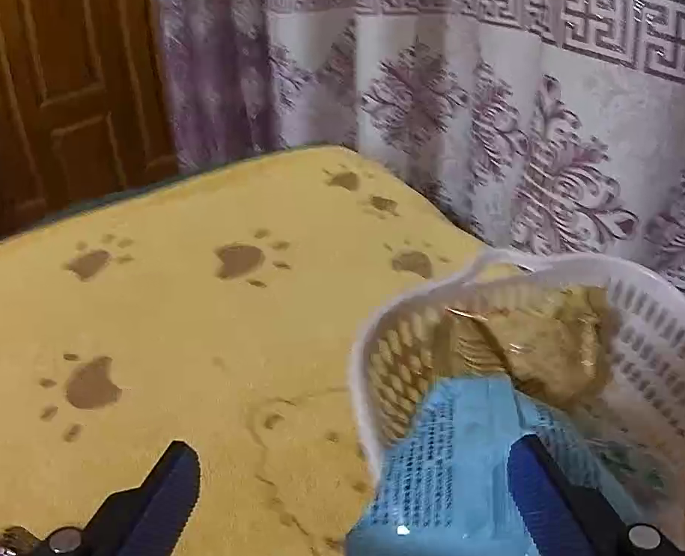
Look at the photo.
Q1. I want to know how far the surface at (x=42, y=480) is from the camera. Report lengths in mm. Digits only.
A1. 191

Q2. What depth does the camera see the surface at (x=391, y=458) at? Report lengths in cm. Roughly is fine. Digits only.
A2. 13

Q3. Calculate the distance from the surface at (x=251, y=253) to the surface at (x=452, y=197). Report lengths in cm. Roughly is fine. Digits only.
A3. 28

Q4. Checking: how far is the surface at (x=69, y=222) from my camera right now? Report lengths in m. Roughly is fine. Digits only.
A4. 0.40

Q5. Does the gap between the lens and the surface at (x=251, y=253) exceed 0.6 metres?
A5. No.

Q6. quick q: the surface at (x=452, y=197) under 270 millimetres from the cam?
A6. No.

